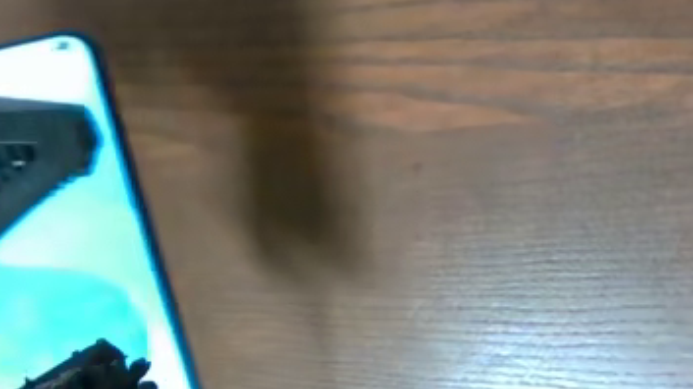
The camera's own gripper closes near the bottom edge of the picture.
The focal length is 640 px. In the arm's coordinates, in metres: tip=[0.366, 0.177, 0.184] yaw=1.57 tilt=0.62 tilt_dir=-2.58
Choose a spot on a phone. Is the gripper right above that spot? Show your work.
Phone: pixel (65, 283)
Going straight down, the gripper lands at: (585, 270)
Error right in the image ≈ -0.154 m
Error up in the image ≈ 0.000 m
Image right, in the arm's axes = (cos(yaw), sin(yaw)) = (cos(1.57), sin(1.57)) = (0.001, 1.000)
Image up, in the arm's axes = (-sin(yaw), cos(yaw)) = (-1.000, 0.001)
Move = error right × image right + error up × image up = -0.154 × (0.001, 1.000) + 0.000 × (-1.000, 0.001) = (0.000, -0.154) m
Goal = tip + move = (0.366, 0.177) + (0.000, -0.154) = (0.366, 0.023) m
Length of the move = √(0.000² + (-0.154)²) = 0.154 m
Lined up (within 0.02 m)? 0.154 ≥ 0.02, so no
